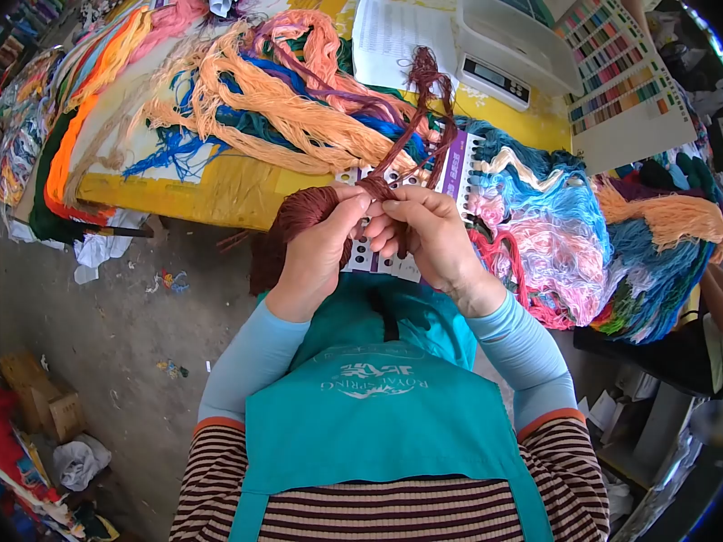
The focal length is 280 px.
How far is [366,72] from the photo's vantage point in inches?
15.29

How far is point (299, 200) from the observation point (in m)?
0.250

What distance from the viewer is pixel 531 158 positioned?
1.211 ft

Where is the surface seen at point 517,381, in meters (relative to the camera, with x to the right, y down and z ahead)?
(0.202, 0.143, 0.299)

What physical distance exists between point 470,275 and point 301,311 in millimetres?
171

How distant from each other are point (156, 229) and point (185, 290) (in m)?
0.295

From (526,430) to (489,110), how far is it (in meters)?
0.506

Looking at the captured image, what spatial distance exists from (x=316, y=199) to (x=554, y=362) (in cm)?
34.9

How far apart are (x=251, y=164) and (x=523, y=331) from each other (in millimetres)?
437

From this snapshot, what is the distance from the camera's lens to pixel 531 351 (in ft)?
0.925

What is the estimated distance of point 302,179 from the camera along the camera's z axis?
1.268 ft

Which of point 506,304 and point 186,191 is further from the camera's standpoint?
point 186,191

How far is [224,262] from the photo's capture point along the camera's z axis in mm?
1010

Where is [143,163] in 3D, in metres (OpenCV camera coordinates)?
(-0.386, -0.190, 0.354)

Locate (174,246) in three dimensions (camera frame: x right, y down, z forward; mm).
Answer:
(-796, -100, 994)

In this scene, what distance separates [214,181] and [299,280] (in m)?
0.252

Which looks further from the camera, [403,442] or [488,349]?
[488,349]

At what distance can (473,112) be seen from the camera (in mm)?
409

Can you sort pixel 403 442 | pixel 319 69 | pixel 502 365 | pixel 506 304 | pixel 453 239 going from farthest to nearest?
pixel 319 69 > pixel 502 365 > pixel 506 304 > pixel 453 239 > pixel 403 442

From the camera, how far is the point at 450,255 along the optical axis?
0.247 m

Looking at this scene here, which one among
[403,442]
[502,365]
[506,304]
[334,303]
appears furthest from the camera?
[334,303]

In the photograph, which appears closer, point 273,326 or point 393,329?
point 273,326

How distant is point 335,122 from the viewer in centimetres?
34.8
